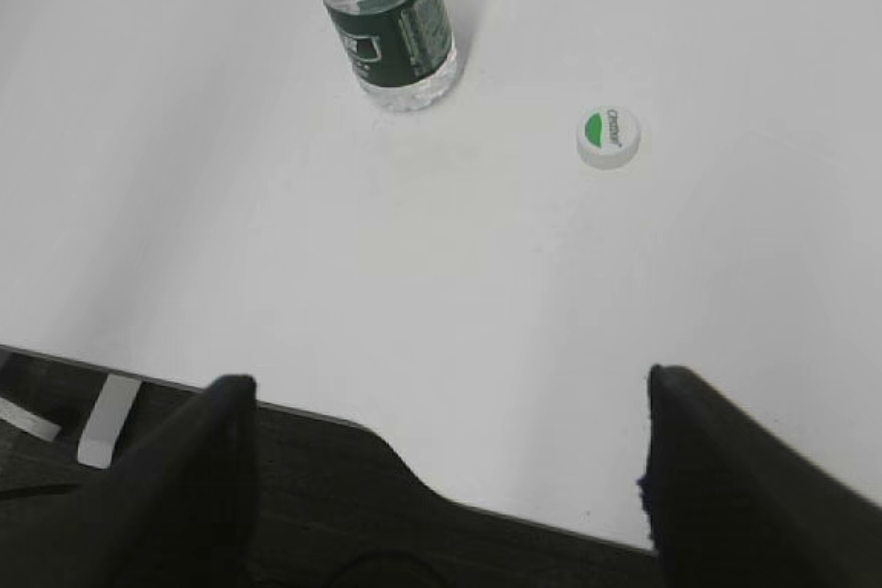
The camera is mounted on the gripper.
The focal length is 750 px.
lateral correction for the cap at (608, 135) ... right
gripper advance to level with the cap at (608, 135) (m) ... 0.27
